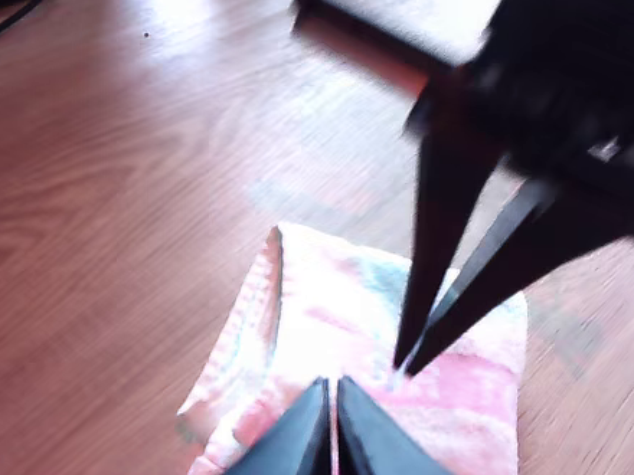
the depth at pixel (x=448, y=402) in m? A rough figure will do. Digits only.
0.24
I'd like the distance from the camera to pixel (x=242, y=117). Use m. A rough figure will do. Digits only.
0.38
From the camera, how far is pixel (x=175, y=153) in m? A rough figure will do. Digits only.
0.35
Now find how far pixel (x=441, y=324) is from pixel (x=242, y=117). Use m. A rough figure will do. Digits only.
0.21
